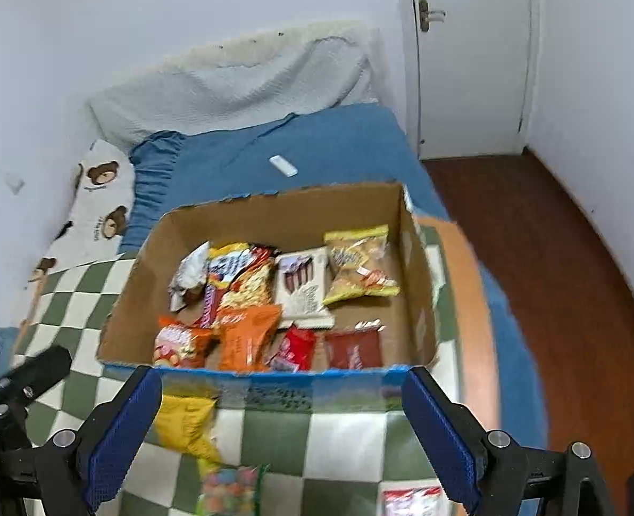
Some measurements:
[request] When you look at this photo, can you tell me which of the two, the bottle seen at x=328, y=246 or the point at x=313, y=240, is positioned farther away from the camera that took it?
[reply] I'd need a view that shows the bottle, and this one doesn't.
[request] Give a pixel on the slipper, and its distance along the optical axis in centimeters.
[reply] I can't spot any slipper.
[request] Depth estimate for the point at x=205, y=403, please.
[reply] 31.5 cm
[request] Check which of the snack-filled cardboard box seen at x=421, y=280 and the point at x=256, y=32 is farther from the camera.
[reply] the point at x=256, y=32
